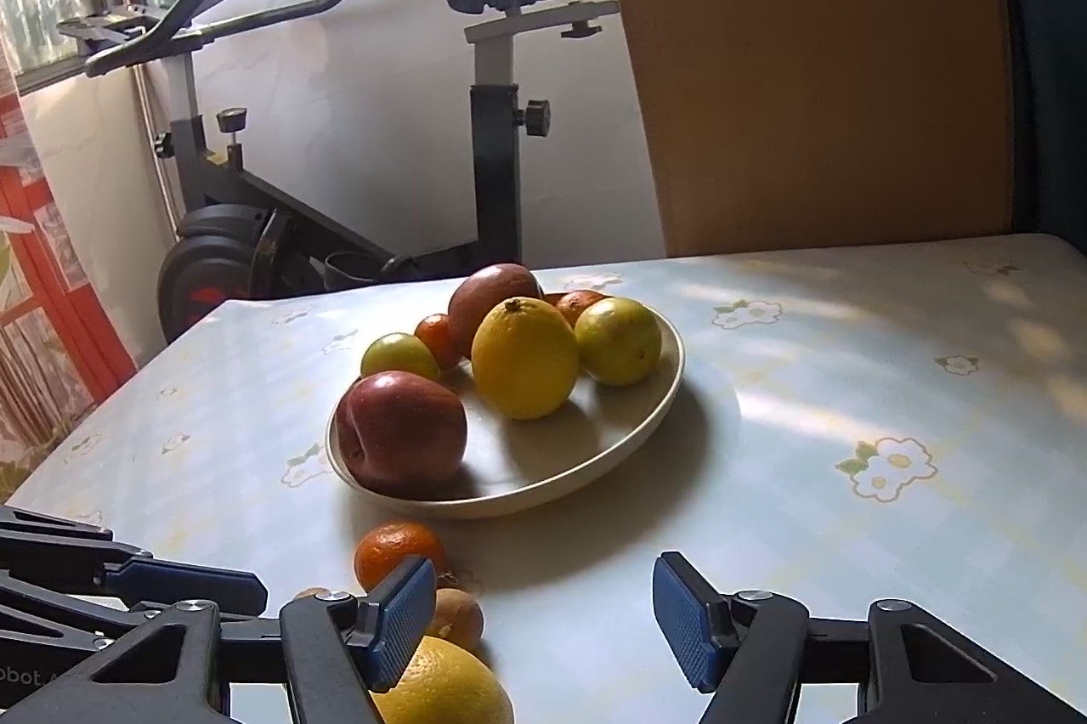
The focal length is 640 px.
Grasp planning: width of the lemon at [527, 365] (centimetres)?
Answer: Approximately 5.3 cm
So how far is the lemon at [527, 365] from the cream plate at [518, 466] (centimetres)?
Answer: Approximately 4.9 cm
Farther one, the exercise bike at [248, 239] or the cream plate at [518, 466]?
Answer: The exercise bike
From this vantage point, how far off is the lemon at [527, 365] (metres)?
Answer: Approximately 0.302 m
